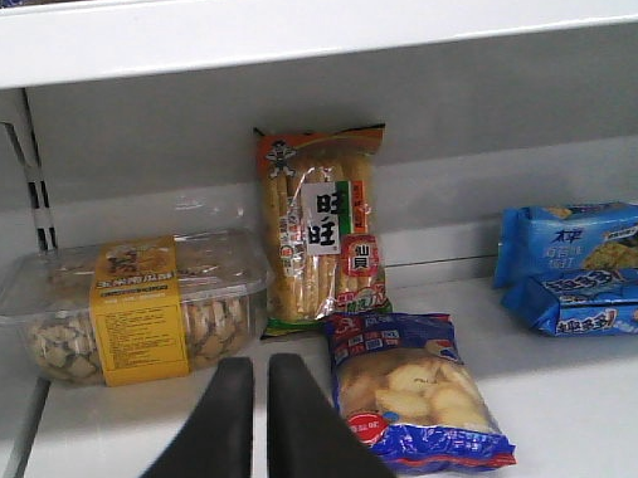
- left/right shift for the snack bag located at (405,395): 10.8 centimeters to the right
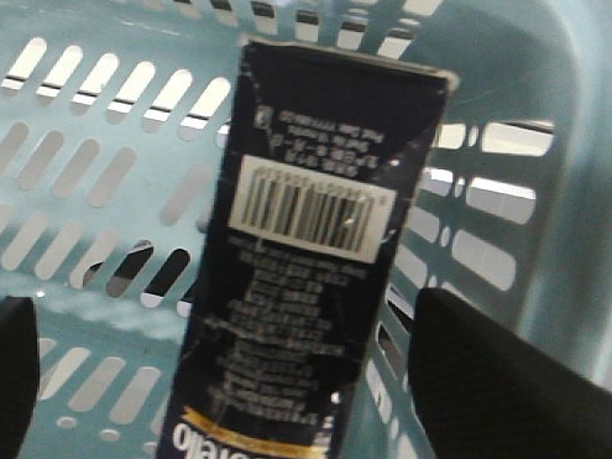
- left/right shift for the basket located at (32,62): 8.8 centimeters to the left
